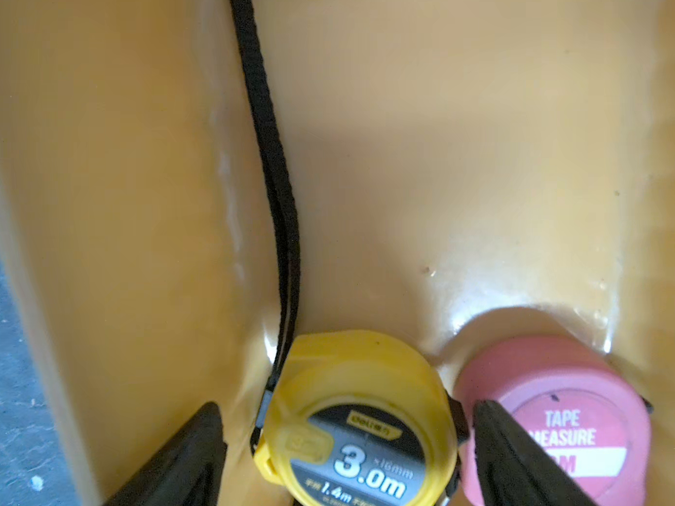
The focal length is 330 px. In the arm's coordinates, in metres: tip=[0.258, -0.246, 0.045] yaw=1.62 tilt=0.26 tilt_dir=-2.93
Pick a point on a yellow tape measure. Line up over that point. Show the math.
Yellow tape measure: at (359, 430)
Going straight down, the gripper lands at: (344, 423)
Error right in the image ≈ 0.005 m
Error up in the image ≈ -0.001 m
Image right, in the arm's axes = (cos(yaw), sin(yaw)) = (cos(1.62), sin(1.62)) = (-0.049, 0.999)
Image up, in the arm's axes = (-sin(yaw), cos(yaw)) = (-0.999, -0.049)
Move = error right × image right + error up × image up = 0.005 × (-0.049, 0.999) + (-0.001) × (-0.999, -0.049) = (0.001, 0.005) m
Goal = tip + move = (0.258, -0.246) + (0.001, 0.005) = (0.259, -0.241) m
Distance to move = √(0.001² + 0.005²) = 0.005 m
Lined up before moving (within 0.02 m)? 0.005 < 0.02, so yes
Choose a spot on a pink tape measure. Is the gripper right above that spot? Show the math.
Pink tape measure: at (571, 425)
Going straight down, the gripper lands at: (344, 423)
Error right in the image ≈ 0.070 m
Error up in the image ≈ -0.004 m
Image right, in the arm's axes = (cos(yaw), sin(yaw)) = (cos(1.62), sin(1.62)) = (-0.049, 0.999)
Image up, in the arm's axes = (-sin(yaw), cos(yaw)) = (-0.999, -0.049)
Move = error right × image right + error up × image up = 0.070 × (-0.049, 0.999) + (-0.004) × (-0.999, -0.049) = (0.001, 0.070) m
Goal = tip + move = (0.258, -0.246) + (0.001, 0.070) = (0.259, -0.176) m
Distance to move = √(0.001² + 0.070²) = 0.070 m
Lined up (within 0.02 m)? 0.070 ≥ 0.02, so no
